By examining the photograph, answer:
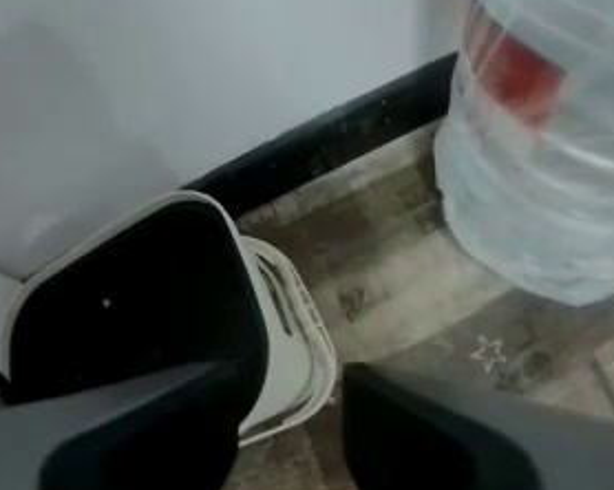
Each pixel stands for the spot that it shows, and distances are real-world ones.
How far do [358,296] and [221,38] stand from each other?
31.4 centimetres

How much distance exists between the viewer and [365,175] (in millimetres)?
450

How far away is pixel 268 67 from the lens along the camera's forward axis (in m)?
0.296

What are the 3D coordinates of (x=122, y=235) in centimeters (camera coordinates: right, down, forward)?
(-15.6, -0.6, 25.9)

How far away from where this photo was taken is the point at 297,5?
25.0 cm

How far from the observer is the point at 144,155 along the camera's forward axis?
0.325 m

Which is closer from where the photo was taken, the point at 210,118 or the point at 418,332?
the point at 210,118

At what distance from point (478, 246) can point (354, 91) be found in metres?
0.221

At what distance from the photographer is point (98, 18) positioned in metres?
0.193

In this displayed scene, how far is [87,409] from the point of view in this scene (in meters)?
0.059

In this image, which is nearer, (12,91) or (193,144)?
(12,91)

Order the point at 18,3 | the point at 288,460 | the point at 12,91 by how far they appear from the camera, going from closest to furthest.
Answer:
the point at 18,3, the point at 12,91, the point at 288,460

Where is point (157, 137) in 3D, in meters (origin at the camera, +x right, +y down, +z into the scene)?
(-0.155, -0.110, 0.314)

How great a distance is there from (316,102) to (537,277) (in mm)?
296

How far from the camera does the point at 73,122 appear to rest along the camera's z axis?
0.257m

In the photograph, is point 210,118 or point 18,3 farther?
point 210,118

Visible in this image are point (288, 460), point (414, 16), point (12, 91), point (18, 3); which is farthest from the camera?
point (288, 460)

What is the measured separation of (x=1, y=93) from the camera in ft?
0.653

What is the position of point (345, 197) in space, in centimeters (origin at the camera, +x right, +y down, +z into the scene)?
(5.3, -6.4, 44.7)

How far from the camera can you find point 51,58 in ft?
0.655

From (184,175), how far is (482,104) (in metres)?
0.320

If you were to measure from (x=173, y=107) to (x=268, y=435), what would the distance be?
36.9 cm

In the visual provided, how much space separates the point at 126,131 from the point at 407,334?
369mm
